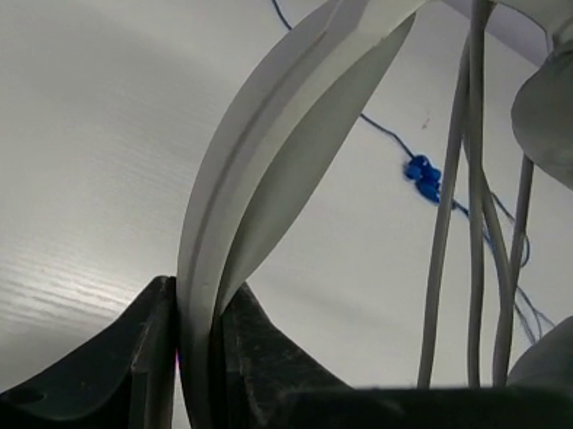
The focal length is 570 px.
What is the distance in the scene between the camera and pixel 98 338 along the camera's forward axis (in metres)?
0.10

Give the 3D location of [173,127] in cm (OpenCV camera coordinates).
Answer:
(-7.2, -5.5, 35.6)

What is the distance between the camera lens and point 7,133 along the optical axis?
11.36 inches

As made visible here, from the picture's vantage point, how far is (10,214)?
0.27 m

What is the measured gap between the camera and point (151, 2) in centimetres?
38.6

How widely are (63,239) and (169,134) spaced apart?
0.10 metres

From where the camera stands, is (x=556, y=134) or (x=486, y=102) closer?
(x=556, y=134)

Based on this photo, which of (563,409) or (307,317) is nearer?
(563,409)

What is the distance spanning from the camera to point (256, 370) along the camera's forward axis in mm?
84

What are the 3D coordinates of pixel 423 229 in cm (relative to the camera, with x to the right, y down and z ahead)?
(10.8, 1.2, 46.9)

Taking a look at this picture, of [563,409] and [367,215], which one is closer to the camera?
[563,409]

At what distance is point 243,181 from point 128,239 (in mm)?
213

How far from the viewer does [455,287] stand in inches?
18.27

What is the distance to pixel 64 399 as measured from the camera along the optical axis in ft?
0.22

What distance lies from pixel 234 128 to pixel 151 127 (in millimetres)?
240

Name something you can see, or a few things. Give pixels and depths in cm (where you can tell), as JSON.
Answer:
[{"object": "wide headband", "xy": [291, 87], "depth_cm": 11.2}, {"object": "thin grey cable", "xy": [476, 233]}]

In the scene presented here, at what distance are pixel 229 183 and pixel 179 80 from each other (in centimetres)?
27.9

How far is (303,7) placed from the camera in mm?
485
